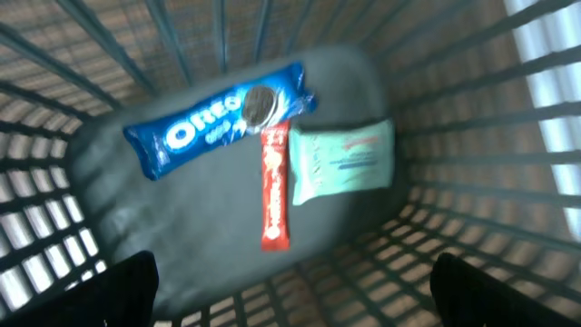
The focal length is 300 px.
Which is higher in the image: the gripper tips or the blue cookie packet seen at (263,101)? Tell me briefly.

The blue cookie packet seen at (263,101) is higher in the image.

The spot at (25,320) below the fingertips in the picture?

Yes.

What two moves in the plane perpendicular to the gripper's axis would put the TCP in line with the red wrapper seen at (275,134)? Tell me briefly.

You'd move 0.019 m left and 0.046 m down.

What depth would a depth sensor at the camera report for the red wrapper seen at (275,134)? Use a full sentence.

The red wrapper has a depth from the camera of 0.336 m.

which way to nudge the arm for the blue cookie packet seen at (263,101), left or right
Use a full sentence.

From the hand's current position, the blue cookie packet is to the left.

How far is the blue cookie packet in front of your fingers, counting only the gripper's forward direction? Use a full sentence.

The approach-axis offset between the TCP and the blue cookie packet is 0.243 m.

